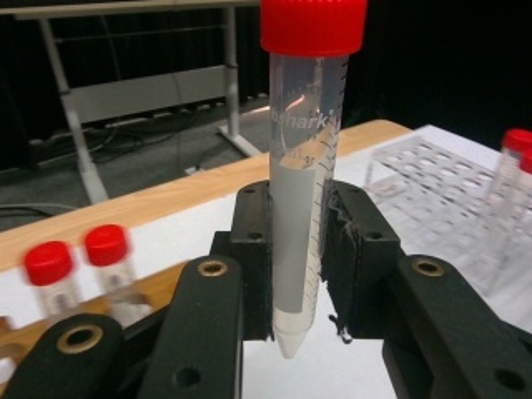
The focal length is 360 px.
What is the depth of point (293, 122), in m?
0.076
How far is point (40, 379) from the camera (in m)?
0.050
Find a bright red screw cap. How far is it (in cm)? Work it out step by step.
Location: (311, 29)
Opposite edges: (261, 28), (363, 28)
Apparent span = 363 - 261 = 102 px
True span ≈ 1.9 cm
Depth = focal length × true span / apparent span = 360 × 1.9 / 102 = 6.7 cm
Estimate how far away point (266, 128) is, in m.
2.085
